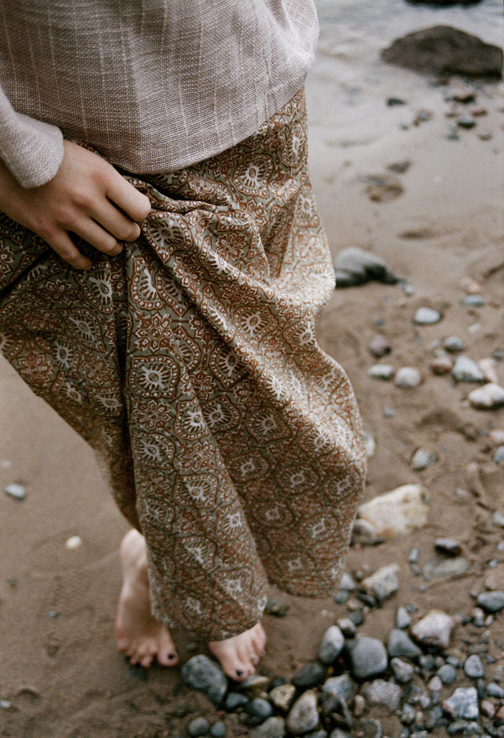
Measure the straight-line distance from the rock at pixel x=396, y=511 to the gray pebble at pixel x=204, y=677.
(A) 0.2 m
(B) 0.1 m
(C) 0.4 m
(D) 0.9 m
C

